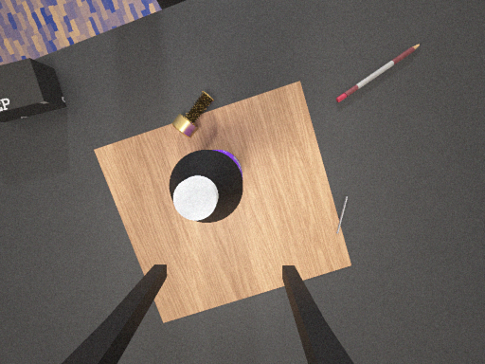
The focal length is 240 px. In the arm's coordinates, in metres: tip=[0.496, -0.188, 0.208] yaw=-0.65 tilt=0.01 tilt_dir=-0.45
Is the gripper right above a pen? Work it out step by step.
Pen: pixel (377, 73)
Spot straight below the gripper: (234, 197)
Error right in the image ≈ 0.195 m
Error up in the image ≈ 0.172 m
Image right, in the arm's axes = (cos(yaw), sin(yaw)) = (cos(-0.65), sin(-0.65)) = (0.796, -0.605)
Image up, in the arm's axes = (-sin(yaw), cos(yaw)) = (0.605, 0.796)
Move = error right × image right + error up × image up = 0.195 × (0.796, -0.605) + 0.172 × (0.605, 0.796) = (0.259, 0.019) m
Goal = tip + move = (0.496, -0.188) + (0.259, 0.019) = (0.755, -0.169) m
Length of the move = √(0.259² + 0.019²) = 0.260 m
Lined up (within 0.02 m)? 0.260 ≥ 0.02, so no
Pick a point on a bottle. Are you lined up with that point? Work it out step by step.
Bottle: pixel (201, 191)
Spot straight below the gripper: (234, 197)
Error right in the image ≈ -0.018 m
Error up in the image ≈ 0.040 m
Image right, in the arm's axes = (cos(yaw), sin(yaw)) = (cos(-0.65), sin(-0.65)) = (0.796, -0.605)
Image up, in the arm's axes = (-sin(yaw), cos(yaw)) = (0.605, 0.796)
Move = error right × image right + error up × image up = -0.018 × (0.796, -0.605) + 0.040 × (0.605, 0.796) = (0.010, 0.043) m
Goal = tip + move = (0.496, -0.188) + (0.010, 0.043) = (0.506, -0.145) m
Length of the move = √(0.010² + 0.043²) = 0.044 m
Lined up (within 0.02 m)? 0.044 ≥ 0.02, so no
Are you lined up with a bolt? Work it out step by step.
Bolt: pixel (188, 120)
Spot straight below the gripper: (234, 197)
Error right in the image ≈ -0.058 m
Error up in the image ≈ 0.105 m
Image right, in the arm's axes = (cos(yaw), sin(yaw)) = (cos(-0.65), sin(-0.65)) = (0.796, -0.605)
Image up, in the arm's axes = (-sin(yaw), cos(yaw)) = (0.605, 0.796)
Move = error right × image right + error up × image up = -0.058 × (0.796, -0.605) + 0.105 × (0.605, 0.796) = (0.017, 0.119) m
Goal = tip + move = (0.496, -0.188) + (0.017, 0.119) = (0.513, -0.069) m
Length of the move = √(0.017² + 0.119²) = 0.120 m
Lined up (within 0.02 m)? 0.120 ≥ 0.02, so no
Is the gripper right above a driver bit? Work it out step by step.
Driver bit: pixel (342, 214)
Spot straight below the gripper: (234, 197)
Error right in the image ≈ 0.159 m
Error up in the image ≈ -0.025 m
Image right, in the arm's axes = (cos(yaw), sin(yaw)) = (cos(-0.65), sin(-0.65)) = (0.796, -0.605)
Image up, in the arm's axes = (-sin(yaw), cos(yaw)) = (0.605, 0.796)
Move = error right × image right + error up × image up = 0.159 × (0.796, -0.605) + (-0.025) × (0.605, 0.796) = (0.111, -0.116) m
Goal = tip + move = (0.496, -0.188) + (0.111, -0.116) = (0.607, -0.304) m
Length of the move = √(0.111² + (-0.116)²) = 0.161 m
Lined up (within 0.02 m)? 0.161 ≥ 0.02, so no
